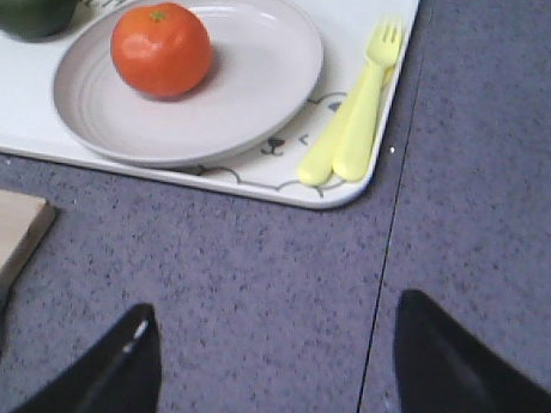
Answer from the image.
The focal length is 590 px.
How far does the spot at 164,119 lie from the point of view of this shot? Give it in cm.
42.6

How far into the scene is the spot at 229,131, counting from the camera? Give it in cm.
41.2

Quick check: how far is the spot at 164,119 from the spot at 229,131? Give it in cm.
5.1

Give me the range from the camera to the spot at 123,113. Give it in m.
0.432

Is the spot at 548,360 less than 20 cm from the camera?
No.

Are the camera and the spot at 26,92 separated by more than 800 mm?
No.

